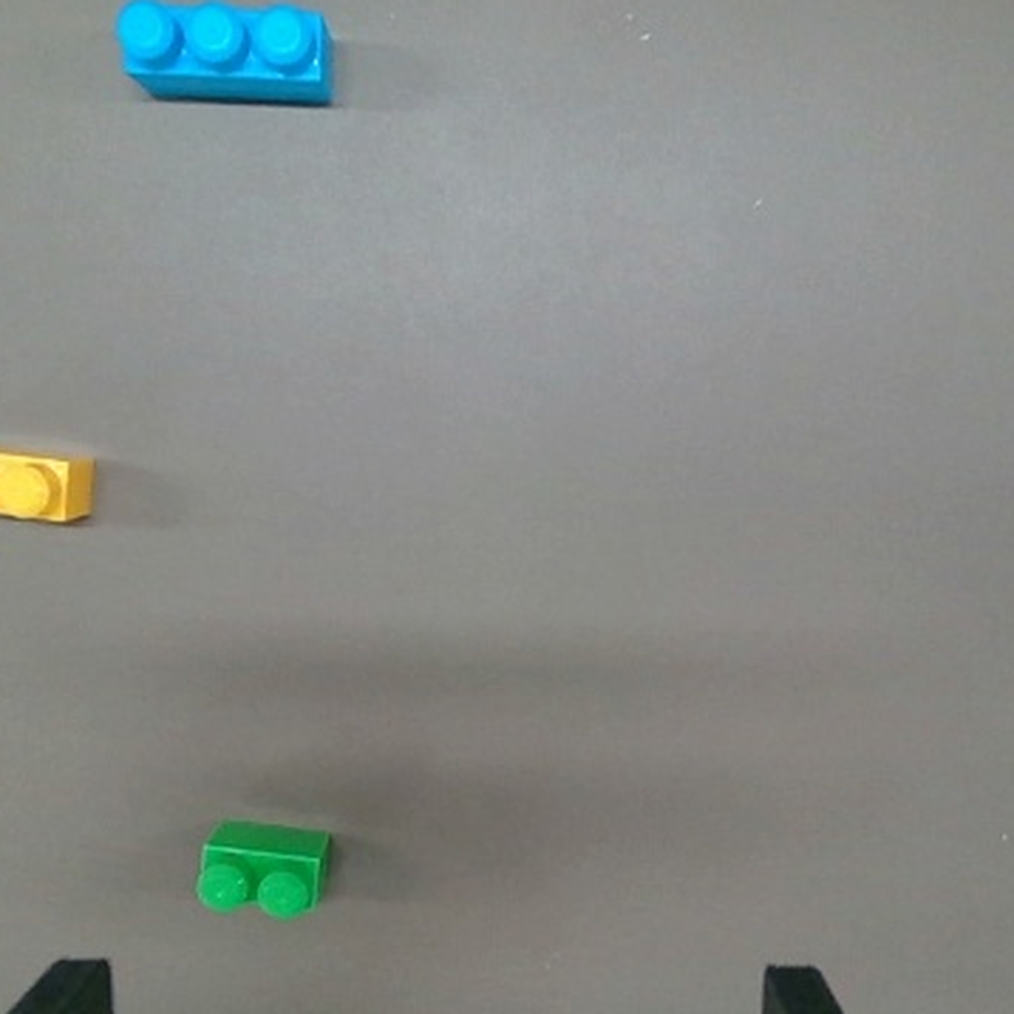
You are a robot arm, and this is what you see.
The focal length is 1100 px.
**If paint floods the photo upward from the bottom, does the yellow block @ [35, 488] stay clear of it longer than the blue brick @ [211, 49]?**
no

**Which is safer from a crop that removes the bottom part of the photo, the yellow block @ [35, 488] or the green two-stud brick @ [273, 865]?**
the yellow block

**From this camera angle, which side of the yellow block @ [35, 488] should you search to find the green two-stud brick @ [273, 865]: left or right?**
right

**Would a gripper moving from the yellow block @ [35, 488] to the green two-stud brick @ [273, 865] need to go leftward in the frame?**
no

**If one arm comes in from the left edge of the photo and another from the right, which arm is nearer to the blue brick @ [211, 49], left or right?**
left

